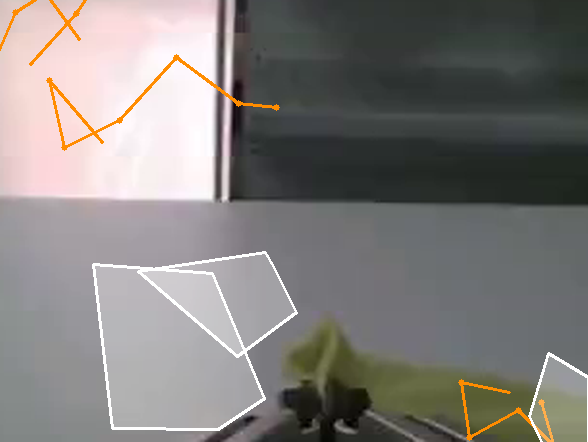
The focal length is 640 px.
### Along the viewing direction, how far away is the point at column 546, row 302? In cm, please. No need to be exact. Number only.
39

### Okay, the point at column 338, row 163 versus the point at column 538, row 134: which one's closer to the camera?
point at column 538, row 134

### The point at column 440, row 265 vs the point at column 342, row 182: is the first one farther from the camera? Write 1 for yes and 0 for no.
0

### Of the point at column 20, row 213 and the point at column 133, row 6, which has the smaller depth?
point at column 20, row 213

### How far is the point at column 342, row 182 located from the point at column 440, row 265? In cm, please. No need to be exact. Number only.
103

